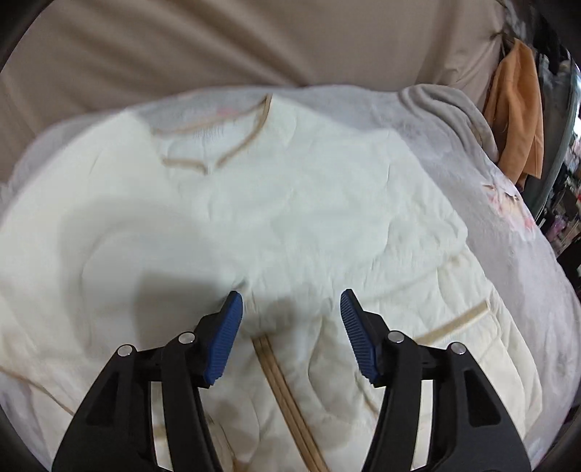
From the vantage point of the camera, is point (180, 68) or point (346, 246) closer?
point (346, 246)

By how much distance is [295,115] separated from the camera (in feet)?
0.880

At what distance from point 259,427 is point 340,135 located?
0.300m

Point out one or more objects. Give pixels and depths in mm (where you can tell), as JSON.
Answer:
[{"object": "pale grey floral bedspread", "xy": [508, 225]}, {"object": "orange garment", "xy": [515, 108]}, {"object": "grey blanket", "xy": [453, 105], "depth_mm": 375}, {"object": "placket", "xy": [279, 374], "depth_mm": 126}, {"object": "large cream quilted jacket", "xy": [275, 217], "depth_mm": 181}]

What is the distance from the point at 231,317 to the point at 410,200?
0.210m

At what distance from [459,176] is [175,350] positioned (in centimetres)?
49.5

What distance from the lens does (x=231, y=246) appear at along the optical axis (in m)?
0.164

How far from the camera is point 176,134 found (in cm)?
27.2

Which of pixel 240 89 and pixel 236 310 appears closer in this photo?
pixel 236 310

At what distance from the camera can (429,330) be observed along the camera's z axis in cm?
15.0

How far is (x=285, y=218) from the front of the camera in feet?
0.597

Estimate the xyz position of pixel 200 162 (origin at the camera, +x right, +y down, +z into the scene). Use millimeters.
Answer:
(-110, -90, 249)

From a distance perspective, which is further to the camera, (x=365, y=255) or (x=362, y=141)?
(x=362, y=141)

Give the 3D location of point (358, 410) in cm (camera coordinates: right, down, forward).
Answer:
(4.5, 11.4, 10.9)

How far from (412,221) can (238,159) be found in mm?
199

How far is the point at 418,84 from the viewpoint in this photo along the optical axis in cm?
41.1

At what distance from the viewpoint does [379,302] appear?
0.162 metres

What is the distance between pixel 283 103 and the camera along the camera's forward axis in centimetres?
27.0
